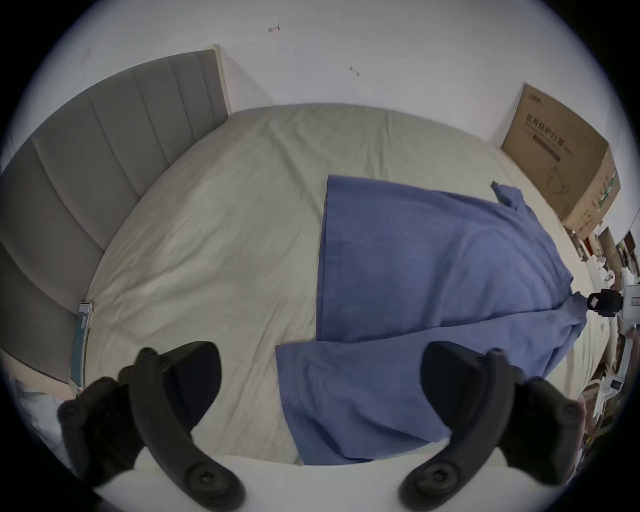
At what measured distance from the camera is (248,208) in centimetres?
26.9

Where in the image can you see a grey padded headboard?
(86, 173)

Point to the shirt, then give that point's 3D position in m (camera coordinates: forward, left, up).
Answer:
[433, 259], at (0.218, -0.146, -0.003)

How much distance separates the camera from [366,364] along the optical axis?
156 millimetres

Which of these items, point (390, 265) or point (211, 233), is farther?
point (211, 233)

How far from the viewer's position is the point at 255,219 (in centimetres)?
25.6

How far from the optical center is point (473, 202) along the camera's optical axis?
10.55 inches

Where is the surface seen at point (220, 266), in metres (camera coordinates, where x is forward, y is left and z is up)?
(0.215, 0.124, -0.011)

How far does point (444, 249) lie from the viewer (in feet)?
0.74

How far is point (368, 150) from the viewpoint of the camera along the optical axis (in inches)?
14.78

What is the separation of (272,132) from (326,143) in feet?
0.58

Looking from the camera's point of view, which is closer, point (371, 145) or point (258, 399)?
point (258, 399)

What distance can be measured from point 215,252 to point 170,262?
7.8 centimetres

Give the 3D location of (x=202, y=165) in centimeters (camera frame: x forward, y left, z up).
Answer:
(36.1, 27.9, 21.7)

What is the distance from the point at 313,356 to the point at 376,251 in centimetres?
13.8

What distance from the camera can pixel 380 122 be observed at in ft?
1.67

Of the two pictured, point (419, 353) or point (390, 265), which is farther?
point (390, 265)

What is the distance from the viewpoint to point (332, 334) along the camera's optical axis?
0.570ft

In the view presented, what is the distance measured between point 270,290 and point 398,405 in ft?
0.58
